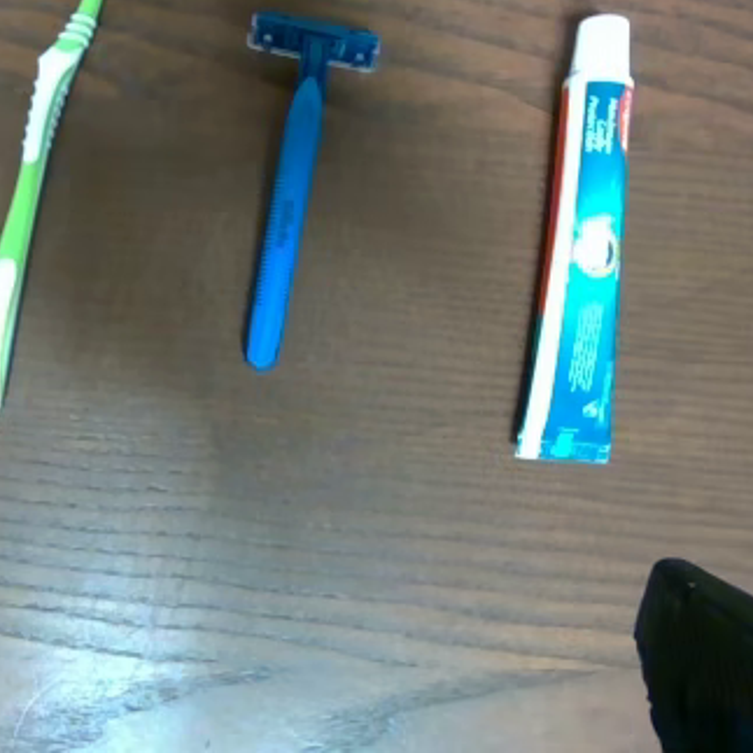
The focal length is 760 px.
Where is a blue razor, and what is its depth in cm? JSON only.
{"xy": [320, 43], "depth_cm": 23.9}
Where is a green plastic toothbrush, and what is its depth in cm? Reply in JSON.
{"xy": [57, 68], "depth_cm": 23.5}
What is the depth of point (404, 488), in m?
0.248
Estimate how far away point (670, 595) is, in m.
0.088
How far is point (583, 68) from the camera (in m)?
0.242
